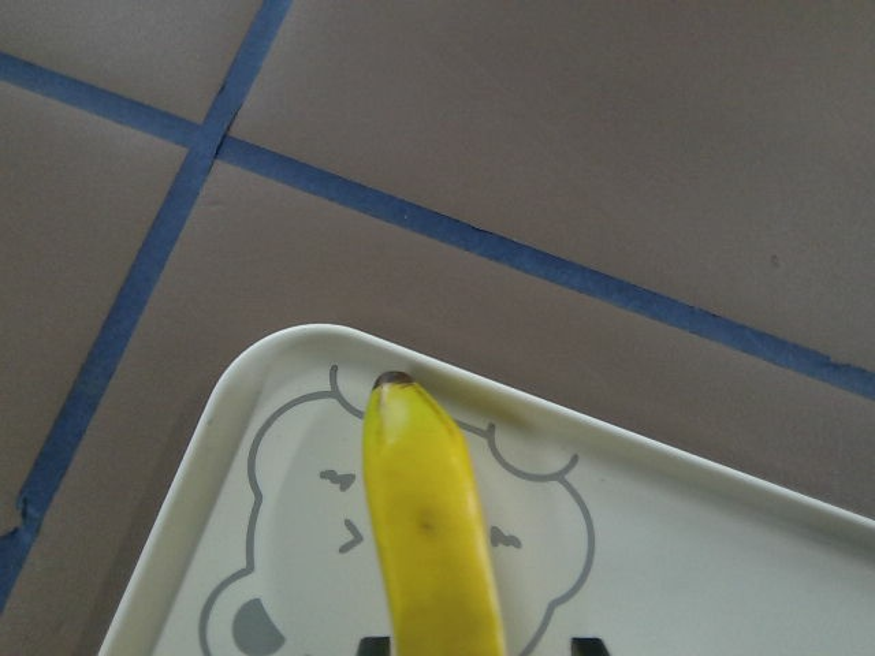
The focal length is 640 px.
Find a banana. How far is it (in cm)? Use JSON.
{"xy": [420, 488], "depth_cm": 17.1}
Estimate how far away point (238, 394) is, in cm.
19.8
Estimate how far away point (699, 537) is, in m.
0.206
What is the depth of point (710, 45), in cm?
24.8
